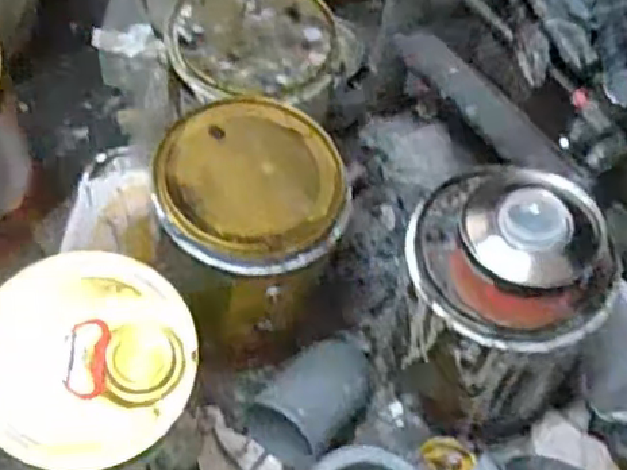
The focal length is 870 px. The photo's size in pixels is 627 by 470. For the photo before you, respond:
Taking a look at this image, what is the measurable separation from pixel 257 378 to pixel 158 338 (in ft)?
0.664

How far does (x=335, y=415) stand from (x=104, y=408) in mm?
229

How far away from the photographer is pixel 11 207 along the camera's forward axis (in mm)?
843

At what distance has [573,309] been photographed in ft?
2.136

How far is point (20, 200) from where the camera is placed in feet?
2.806

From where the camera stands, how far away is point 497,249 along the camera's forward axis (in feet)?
2.100

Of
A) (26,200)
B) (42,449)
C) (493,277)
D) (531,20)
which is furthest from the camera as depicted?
(26,200)

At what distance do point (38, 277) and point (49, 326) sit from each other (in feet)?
0.145

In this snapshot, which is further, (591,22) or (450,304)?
(591,22)

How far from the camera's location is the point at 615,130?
721 mm

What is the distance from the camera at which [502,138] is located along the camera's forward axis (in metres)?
0.870

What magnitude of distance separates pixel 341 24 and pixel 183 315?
0.539 metres

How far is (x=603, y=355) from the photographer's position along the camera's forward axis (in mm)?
838

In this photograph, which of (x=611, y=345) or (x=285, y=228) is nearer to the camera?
(x=285, y=228)

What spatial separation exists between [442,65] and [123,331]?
0.447 metres

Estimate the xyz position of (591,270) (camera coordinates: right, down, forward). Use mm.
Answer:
(199, 26, 641)

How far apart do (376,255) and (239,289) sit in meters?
0.200

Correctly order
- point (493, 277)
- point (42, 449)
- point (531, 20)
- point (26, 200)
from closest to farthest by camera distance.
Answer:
1. point (42, 449)
2. point (493, 277)
3. point (531, 20)
4. point (26, 200)

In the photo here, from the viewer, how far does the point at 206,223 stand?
0.681m

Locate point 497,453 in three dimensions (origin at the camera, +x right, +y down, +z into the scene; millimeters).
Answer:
(169, 202, 819)

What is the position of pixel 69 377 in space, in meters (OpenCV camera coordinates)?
(-0.174, 0.102, 0.608)

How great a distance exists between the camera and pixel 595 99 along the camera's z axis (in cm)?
71.0

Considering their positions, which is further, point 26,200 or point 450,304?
point 26,200
